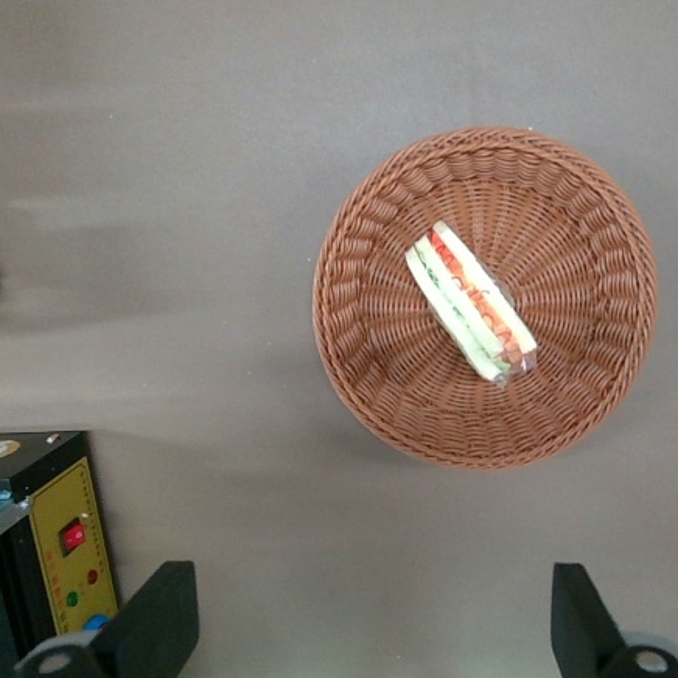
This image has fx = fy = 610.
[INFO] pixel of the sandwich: (x=471, y=302)
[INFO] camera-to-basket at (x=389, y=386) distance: 57 centimetres.
